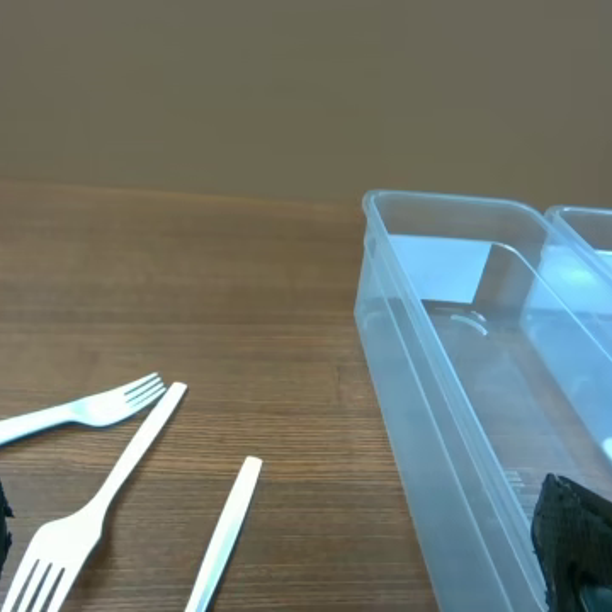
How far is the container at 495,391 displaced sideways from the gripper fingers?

15.5 centimetres to the right

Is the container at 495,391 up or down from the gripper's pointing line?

down

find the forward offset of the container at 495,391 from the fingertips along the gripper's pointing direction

24.7 centimetres

